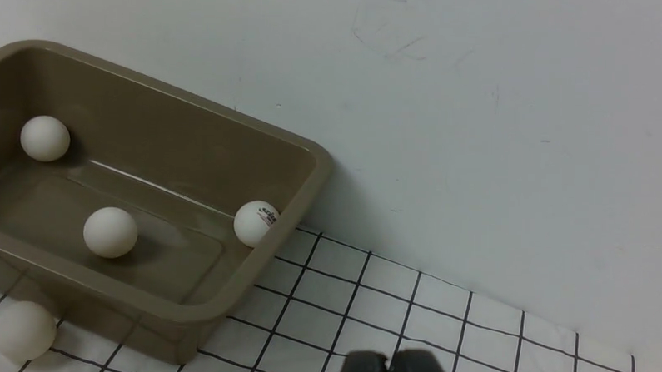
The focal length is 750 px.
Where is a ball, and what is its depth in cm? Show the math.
Pixel: (110, 230)
Opposite edges: (110, 207), (110, 258)
Size in pixels = 258 - 207 = 51 px
Real size ≈ 4.0 cm
Distance from the camera = focal length * real size / size in pixels = 750 * 4.0 / 51 = 58.8 cm
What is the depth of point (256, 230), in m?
0.64
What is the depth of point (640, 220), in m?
0.57
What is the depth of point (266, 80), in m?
0.61
